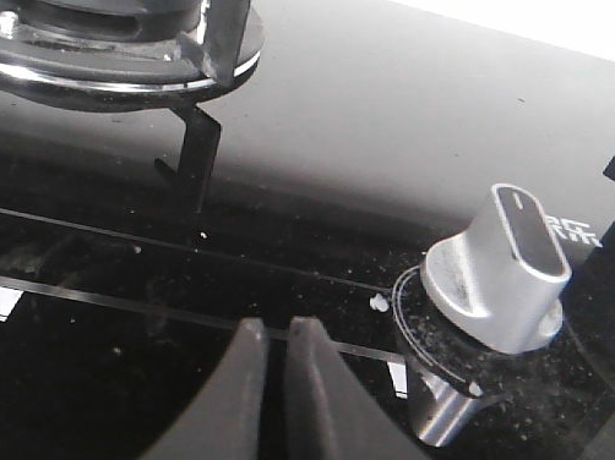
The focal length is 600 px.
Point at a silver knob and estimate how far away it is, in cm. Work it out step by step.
Location: (496, 277)
Opposite edges: (458, 327), (550, 233)
Apparent size = √((550 − 458)² + (327 − 233)²) = 132 px
True size ≈ 3.7 cm
Distance = focal length × true size ÷ apparent size = 600 × 3.7 ÷ 132 = 16.8 cm
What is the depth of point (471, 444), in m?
0.154
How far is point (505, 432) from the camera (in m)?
0.160
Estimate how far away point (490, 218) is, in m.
0.180
